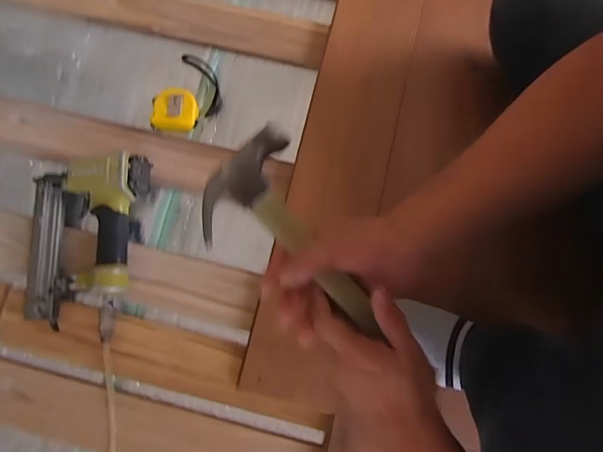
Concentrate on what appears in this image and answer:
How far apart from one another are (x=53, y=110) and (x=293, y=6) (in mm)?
435

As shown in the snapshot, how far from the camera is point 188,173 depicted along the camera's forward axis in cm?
62.6

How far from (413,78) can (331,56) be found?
0.437 ft

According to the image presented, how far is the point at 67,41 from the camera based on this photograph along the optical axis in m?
0.665

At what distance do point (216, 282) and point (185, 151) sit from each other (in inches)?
8.28

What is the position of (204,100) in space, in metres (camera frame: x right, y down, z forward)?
(-0.156, -0.202, 0.650)

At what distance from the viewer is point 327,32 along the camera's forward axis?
67.9cm

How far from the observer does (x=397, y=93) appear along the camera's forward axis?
639mm

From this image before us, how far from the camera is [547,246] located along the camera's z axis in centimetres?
57.4

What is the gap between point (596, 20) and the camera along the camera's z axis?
1.633ft

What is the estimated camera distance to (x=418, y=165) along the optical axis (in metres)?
0.651

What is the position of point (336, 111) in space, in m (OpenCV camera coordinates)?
(0.056, -0.184, 0.650)

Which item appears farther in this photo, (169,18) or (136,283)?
(169,18)

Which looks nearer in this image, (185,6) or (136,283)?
(136,283)

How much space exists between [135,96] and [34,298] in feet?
1.118

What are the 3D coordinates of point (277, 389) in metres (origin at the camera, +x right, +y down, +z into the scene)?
(-0.032, 0.224, 0.554)

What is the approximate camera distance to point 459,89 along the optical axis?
24.89 inches

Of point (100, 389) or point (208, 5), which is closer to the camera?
point (100, 389)

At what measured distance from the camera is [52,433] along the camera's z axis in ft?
1.834

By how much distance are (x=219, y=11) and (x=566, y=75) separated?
0.559 metres

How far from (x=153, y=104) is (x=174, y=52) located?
116 millimetres
